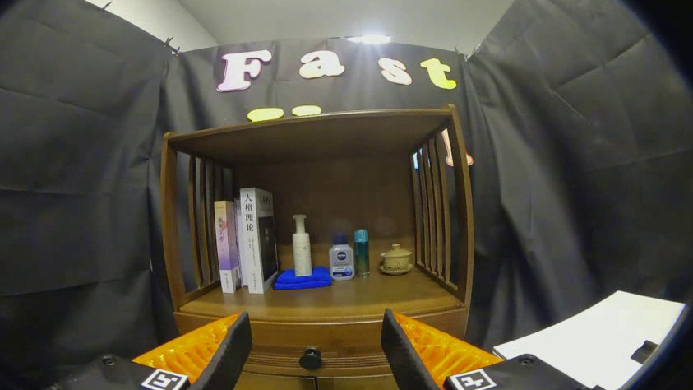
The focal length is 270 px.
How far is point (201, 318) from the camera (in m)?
0.435
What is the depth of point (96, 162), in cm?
76.8
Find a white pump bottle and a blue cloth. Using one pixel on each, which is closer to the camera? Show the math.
White pump bottle: pixel (302, 248), depth ≈ 68.0 cm
Blue cloth: pixel (288, 281), depth ≈ 60.9 cm
Comparison: 60.9 < 68.0
Closer: blue cloth
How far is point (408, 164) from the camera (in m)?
0.766
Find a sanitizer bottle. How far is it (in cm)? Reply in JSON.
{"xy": [343, 266], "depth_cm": 65.9}
